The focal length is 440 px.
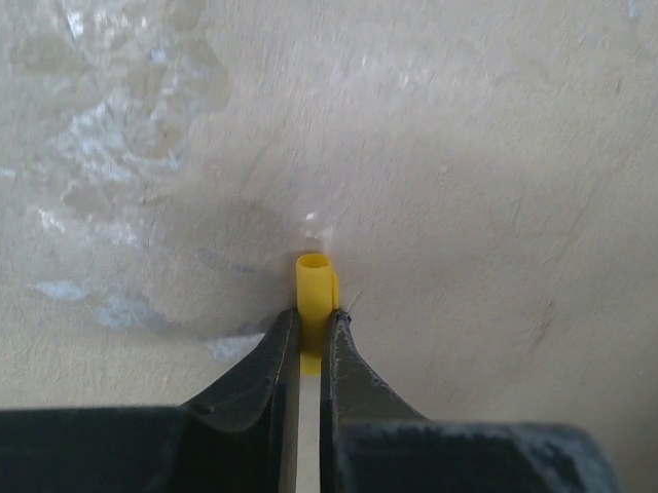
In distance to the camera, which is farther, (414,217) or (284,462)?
(414,217)

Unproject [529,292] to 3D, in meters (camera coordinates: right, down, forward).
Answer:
(0.078, 0.018, 0.170)

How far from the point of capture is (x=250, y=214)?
132 mm

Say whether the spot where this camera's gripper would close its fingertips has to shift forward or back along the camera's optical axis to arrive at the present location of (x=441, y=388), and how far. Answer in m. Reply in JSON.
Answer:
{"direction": "forward", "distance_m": 0.034}

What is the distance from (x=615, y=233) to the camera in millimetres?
167

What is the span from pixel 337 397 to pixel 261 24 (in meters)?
0.091

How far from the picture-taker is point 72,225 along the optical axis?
4.80 inches

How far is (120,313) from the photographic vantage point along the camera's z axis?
13.6cm

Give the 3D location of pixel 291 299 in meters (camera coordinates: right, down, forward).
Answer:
(-0.012, 0.018, 0.147)

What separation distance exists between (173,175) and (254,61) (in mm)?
38

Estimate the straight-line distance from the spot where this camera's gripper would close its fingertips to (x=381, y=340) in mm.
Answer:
31

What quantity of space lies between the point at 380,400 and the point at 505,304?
10.6 cm

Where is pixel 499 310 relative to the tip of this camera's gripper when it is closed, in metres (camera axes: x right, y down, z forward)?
(0.071, -0.001, 0.022)

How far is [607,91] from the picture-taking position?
0.458 feet

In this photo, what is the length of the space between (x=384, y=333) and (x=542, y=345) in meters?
0.074

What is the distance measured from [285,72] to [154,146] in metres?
0.040

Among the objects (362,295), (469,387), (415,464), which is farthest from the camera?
(469,387)

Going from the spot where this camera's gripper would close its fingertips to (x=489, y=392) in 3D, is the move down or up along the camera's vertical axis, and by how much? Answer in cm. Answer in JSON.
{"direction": "down", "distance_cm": 3.8}

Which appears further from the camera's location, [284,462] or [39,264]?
[39,264]

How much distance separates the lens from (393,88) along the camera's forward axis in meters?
0.125

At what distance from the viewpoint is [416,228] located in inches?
5.76

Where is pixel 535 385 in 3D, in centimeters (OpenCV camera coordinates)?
(9.3, 6.3, 19.5)

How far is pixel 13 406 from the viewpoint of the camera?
0.465 ft

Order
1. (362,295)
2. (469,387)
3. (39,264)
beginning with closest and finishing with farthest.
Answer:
(39,264) < (362,295) < (469,387)

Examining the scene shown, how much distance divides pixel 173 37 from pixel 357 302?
9.7 centimetres

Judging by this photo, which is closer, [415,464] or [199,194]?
[415,464]

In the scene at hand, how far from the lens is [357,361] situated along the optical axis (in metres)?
0.102
